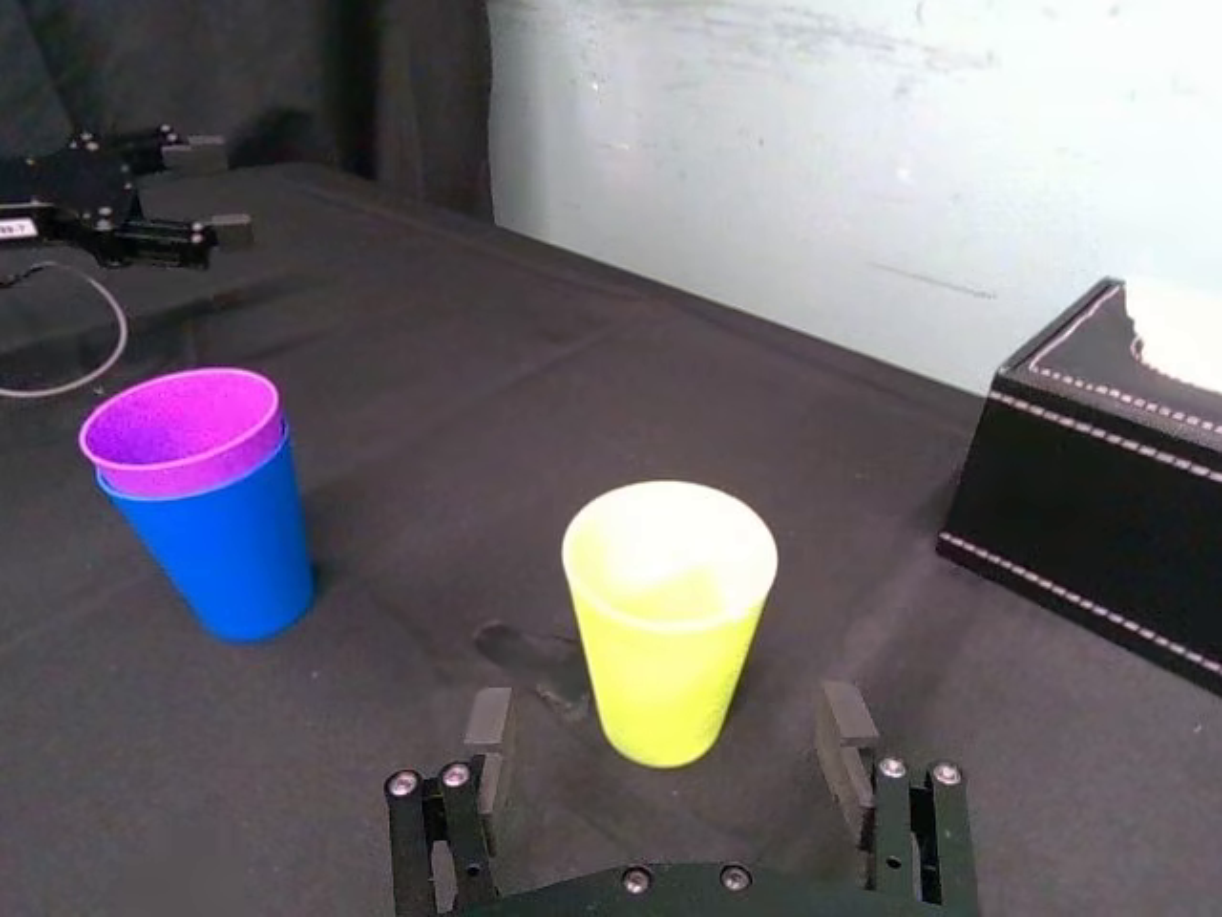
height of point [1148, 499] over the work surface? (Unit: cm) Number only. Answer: 6.8
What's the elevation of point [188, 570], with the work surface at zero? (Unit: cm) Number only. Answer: 4.5
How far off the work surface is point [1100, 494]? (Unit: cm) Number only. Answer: 6.3
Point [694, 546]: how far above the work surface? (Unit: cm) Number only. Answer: 6.6
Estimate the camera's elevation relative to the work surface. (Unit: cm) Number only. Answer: 23.6
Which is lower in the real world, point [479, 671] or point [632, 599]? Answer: point [479, 671]
